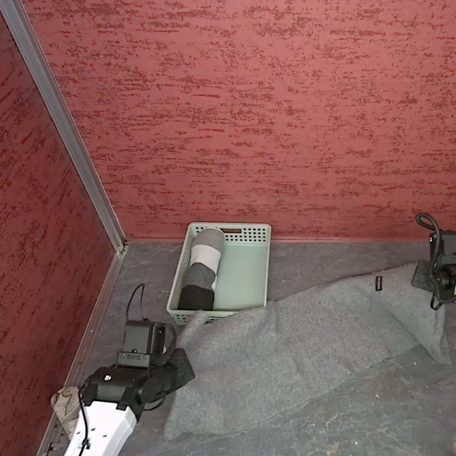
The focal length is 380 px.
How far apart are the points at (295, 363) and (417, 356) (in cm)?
31.7
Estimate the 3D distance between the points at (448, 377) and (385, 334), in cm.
18.4
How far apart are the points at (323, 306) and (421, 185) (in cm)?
45.1
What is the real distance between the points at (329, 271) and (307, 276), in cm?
7.1
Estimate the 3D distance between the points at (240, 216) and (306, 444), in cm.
68.7
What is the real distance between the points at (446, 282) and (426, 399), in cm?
35.4
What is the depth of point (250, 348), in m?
0.968
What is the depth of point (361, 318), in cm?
104.1
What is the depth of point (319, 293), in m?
1.089
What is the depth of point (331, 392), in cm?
91.9
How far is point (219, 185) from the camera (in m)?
1.092
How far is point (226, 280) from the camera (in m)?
1.135
